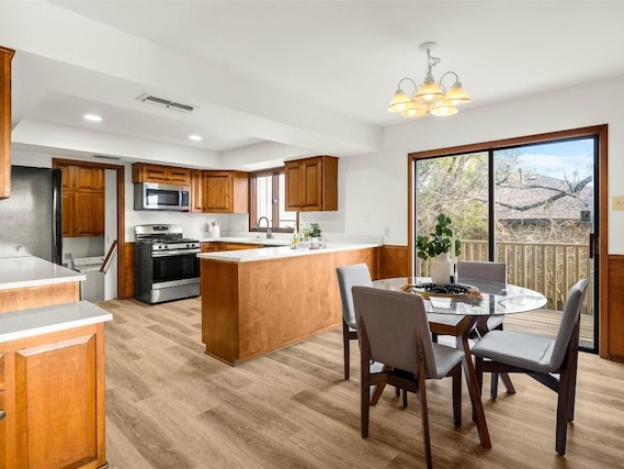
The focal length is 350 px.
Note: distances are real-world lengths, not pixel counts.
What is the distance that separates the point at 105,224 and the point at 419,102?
532cm

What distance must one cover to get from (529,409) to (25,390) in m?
2.76

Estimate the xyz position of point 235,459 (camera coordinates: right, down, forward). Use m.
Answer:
(-0.40, 1.16, 1.84)

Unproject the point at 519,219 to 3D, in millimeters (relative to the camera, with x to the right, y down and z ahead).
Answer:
(2555, -190, 4319)

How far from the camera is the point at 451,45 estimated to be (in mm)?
2444

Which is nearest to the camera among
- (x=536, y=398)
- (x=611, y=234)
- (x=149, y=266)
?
(x=536, y=398)

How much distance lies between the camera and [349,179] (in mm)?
4906

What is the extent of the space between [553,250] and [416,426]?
3328 millimetres

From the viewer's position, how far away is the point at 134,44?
2.33 m

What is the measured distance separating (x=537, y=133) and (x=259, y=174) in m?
4.27

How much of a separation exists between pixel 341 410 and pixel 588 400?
1.68 meters

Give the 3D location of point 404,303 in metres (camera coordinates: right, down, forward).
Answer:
(0.45, 0.34, 1.73)

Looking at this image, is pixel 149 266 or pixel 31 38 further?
pixel 149 266

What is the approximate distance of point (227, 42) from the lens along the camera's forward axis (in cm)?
241

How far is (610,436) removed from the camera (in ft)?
6.44

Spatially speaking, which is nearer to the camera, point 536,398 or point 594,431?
point 594,431

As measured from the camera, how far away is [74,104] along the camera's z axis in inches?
139

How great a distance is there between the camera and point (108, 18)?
6.98 ft

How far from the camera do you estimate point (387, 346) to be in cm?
187

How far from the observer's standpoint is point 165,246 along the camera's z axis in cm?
528

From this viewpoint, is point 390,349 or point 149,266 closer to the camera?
point 390,349

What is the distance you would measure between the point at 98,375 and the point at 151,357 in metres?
1.58

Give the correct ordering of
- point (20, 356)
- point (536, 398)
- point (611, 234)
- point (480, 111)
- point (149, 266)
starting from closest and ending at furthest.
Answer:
point (20, 356), point (536, 398), point (611, 234), point (480, 111), point (149, 266)
